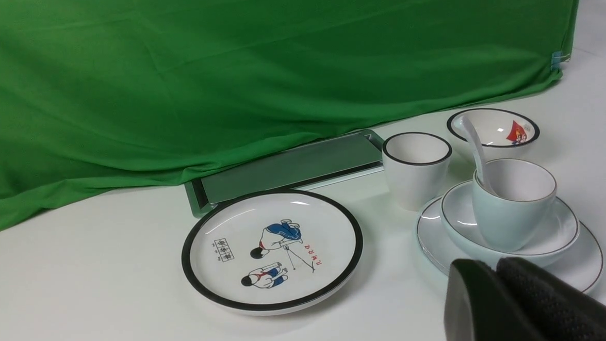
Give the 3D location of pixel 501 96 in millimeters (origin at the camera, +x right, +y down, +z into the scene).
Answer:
(344, -128, 808)

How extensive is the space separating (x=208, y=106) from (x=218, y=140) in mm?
53

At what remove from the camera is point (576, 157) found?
64.1cm

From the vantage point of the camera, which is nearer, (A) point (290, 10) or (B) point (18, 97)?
(B) point (18, 97)

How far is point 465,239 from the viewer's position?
0.436m

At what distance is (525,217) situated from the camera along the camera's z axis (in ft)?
1.423

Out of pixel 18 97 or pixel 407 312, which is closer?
pixel 407 312

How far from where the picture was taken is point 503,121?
2.123 feet

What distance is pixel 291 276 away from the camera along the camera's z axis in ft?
1.551

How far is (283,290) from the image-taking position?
457 millimetres

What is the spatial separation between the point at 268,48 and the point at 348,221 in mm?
273

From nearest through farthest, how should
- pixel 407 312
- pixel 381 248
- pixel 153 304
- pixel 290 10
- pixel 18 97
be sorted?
1. pixel 407 312
2. pixel 153 304
3. pixel 381 248
4. pixel 18 97
5. pixel 290 10

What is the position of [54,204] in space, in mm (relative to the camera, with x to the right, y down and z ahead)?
(-319, 43, 605)

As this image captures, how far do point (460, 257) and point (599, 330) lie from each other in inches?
15.93

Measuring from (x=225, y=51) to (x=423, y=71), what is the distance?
32.1 cm

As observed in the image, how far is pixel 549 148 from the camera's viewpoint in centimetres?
66.4

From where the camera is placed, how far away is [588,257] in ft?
1.499

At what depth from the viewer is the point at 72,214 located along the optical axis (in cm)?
59.7

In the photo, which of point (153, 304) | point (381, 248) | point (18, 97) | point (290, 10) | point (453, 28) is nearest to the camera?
point (153, 304)

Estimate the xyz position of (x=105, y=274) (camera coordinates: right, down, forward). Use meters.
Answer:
(-0.211, 0.111, 0.502)

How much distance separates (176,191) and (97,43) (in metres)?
0.205

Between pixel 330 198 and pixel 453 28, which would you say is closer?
pixel 330 198

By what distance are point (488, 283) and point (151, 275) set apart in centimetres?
45.3
